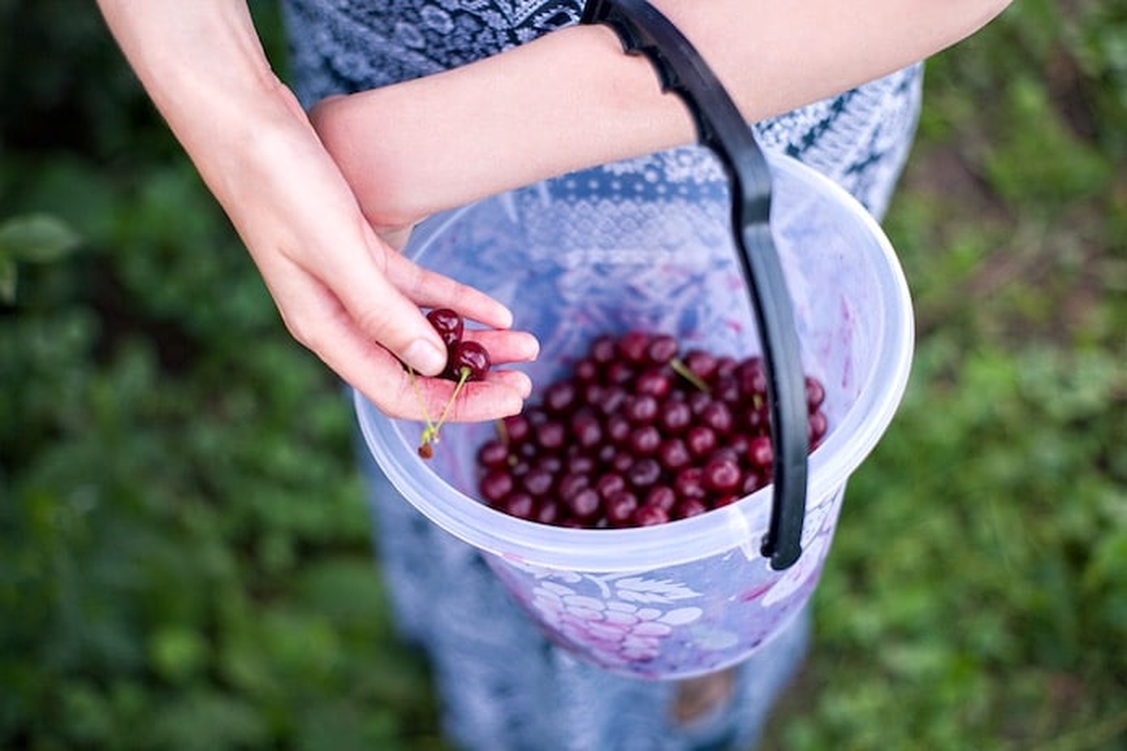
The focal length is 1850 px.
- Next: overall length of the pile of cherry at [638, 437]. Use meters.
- around 0.178 m
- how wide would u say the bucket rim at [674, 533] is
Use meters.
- around 0.214 m
